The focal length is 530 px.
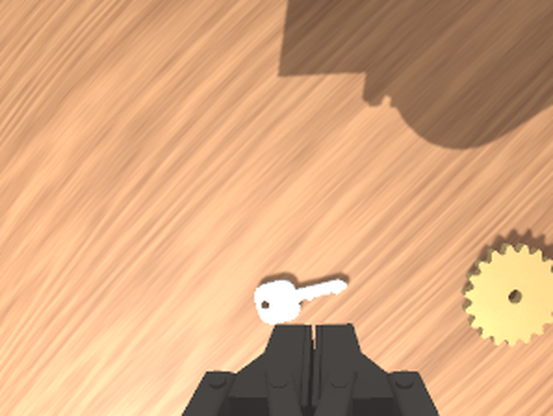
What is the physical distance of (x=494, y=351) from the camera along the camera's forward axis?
22.9cm

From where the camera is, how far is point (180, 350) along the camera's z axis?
24.4 centimetres

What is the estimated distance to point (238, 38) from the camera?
23.0cm

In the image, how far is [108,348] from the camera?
0.815 ft

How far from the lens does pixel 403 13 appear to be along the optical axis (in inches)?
8.72

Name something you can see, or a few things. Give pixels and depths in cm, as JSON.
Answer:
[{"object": "gear", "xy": [496, 290], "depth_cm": 21.9}, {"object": "key", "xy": [290, 298], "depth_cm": 23.3}]

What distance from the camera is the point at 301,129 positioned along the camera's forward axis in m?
0.230

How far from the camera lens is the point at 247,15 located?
0.229 meters

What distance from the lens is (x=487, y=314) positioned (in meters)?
0.220
